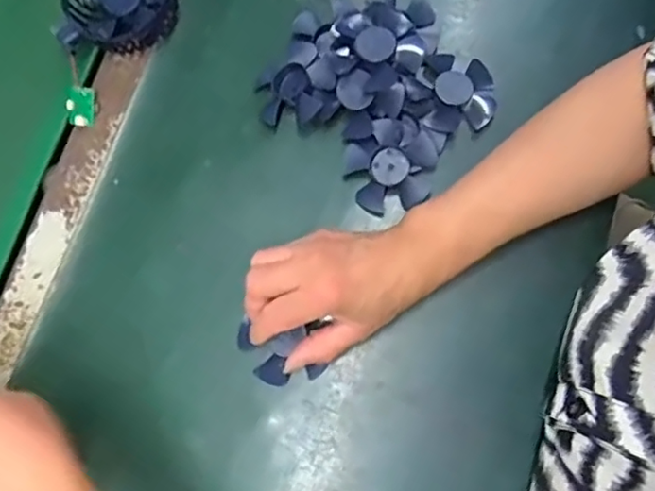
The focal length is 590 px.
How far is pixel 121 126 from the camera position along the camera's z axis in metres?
0.496

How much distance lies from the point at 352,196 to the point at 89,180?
0.695 ft

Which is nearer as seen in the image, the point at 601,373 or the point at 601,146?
the point at 601,373

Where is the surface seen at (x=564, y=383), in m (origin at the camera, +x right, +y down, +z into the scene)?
(0.144, 0.084, 0.349)

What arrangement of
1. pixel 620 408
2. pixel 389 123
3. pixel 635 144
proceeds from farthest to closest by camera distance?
pixel 389 123 → pixel 635 144 → pixel 620 408

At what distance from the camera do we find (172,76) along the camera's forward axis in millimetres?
500

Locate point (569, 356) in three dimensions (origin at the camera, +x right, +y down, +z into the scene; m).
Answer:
(0.145, 0.067, 0.346)

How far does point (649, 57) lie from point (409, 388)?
0.946 feet

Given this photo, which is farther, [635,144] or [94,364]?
[94,364]

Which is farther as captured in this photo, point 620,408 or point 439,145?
point 439,145

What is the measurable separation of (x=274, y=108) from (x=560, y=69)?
0.268 metres

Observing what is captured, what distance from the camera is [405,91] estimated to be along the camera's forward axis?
0.458 m

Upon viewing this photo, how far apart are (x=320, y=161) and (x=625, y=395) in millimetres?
283

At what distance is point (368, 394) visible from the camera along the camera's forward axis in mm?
442

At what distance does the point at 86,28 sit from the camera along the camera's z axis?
501mm

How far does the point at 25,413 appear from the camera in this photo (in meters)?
0.357

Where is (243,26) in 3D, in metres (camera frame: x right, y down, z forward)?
(-0.070, -0.184, 0.502)

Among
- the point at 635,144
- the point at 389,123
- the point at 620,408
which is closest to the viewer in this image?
the point at 620,408

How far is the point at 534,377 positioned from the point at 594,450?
14.2cm

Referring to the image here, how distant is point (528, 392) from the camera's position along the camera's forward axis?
1.454ft

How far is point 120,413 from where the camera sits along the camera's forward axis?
0.489 meters

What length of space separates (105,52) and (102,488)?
1.153 feet

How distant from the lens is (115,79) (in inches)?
19.77
